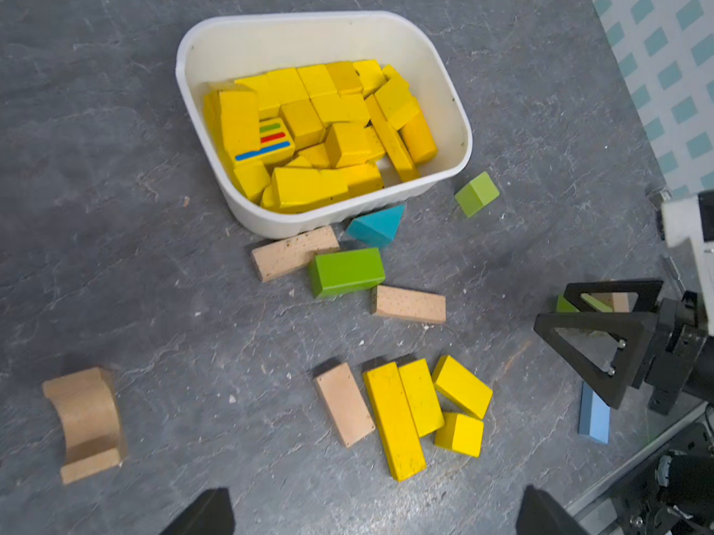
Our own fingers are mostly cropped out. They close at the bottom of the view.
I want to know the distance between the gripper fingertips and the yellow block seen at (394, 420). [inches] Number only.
8.9

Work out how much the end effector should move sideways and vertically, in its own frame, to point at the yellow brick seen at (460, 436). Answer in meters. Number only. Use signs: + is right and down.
0.078, 0.154

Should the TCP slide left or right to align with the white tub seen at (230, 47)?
left

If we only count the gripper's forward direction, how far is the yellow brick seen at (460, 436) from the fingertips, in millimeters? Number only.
177

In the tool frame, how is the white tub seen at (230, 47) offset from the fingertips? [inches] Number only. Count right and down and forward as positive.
-4.5, -5.0, 11.6

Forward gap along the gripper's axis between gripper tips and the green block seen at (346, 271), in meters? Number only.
0.230

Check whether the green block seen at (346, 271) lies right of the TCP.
Nope

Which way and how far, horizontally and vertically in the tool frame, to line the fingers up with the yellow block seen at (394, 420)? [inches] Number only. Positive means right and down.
0.8, 5.4

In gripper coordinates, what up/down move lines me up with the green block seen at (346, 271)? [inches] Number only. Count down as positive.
1.2

